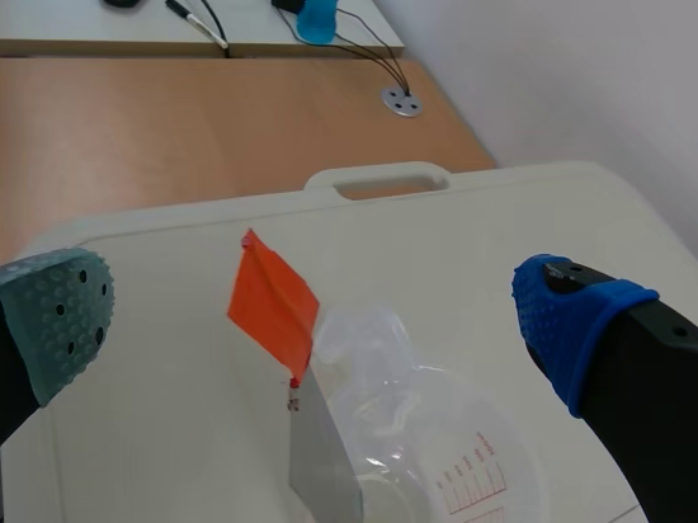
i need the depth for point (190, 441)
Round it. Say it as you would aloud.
twenty-five centimetres
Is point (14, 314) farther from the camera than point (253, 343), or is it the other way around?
point (253, 343)
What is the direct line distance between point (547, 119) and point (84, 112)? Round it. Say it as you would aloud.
sixty-four centimetres
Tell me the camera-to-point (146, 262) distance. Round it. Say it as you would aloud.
thirty centimetres
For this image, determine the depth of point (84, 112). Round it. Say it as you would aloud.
sixty-four centimetres
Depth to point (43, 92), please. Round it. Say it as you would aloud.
sixty-four centimetres
